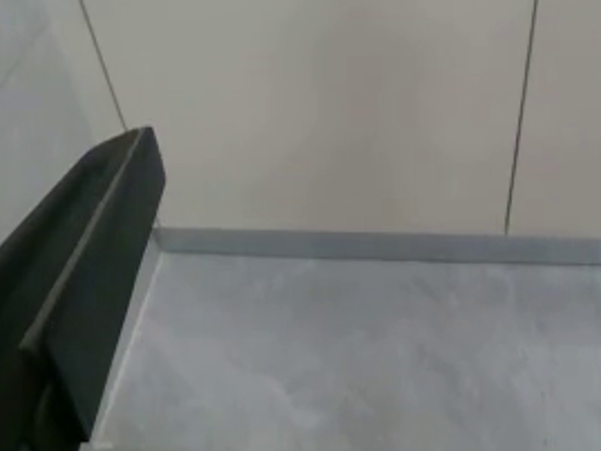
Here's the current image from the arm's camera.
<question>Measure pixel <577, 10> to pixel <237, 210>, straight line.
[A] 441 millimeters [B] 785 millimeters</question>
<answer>A</answer>
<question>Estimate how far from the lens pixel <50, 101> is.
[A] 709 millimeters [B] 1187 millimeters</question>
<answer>A</answer>
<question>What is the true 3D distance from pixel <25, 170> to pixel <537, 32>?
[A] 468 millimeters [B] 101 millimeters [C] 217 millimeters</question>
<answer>A</answer>
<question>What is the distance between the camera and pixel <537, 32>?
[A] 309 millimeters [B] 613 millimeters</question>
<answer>B</answer>
